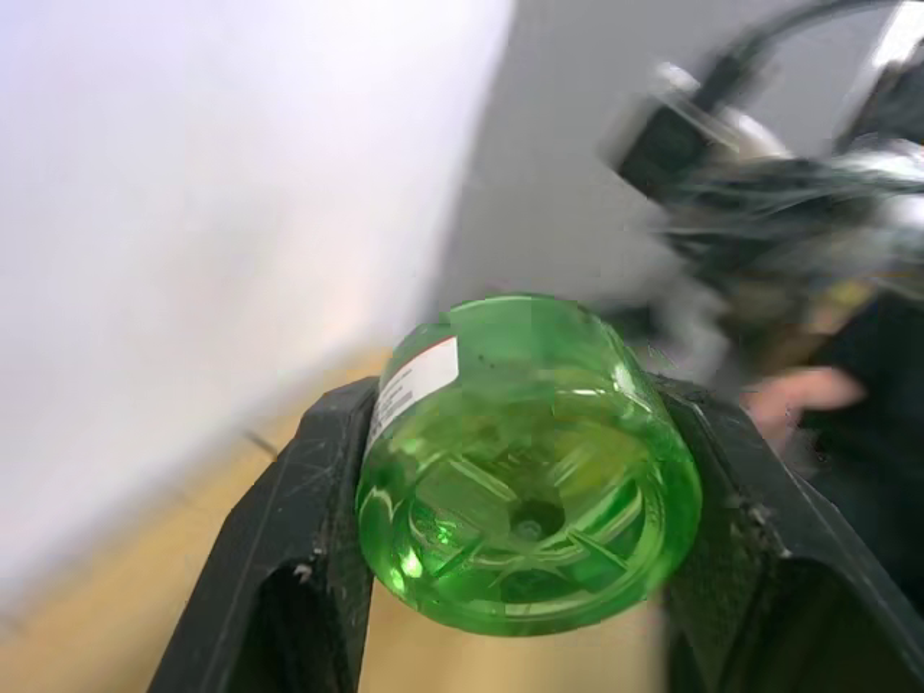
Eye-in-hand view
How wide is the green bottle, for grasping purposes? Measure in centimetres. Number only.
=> 4.2
